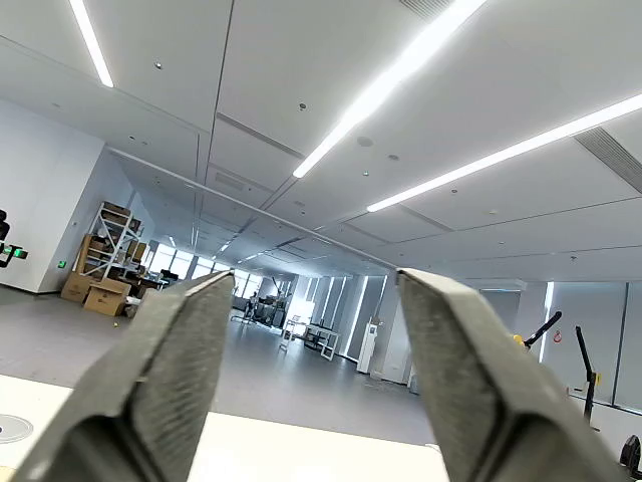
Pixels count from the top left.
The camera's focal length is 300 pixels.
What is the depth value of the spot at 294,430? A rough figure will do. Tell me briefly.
The spot at 294,430 appears at a camera distance of 19 inches.
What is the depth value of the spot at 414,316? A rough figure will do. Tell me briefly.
The spot at 414,316 appears at a camera distance of 3 inches.
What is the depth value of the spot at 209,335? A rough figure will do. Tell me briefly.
The spot at 209,335 appears at a camera distance of 3 inches.
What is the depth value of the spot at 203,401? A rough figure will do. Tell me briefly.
The spot at 203,401 appears at a camera distance of 3 inches.
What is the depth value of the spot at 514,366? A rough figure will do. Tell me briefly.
The spot at 514,366 appears at a camera distance of 2 inches.
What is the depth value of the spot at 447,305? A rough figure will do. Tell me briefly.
The spot at 447,305 appears at a camera distance of 3 inches.
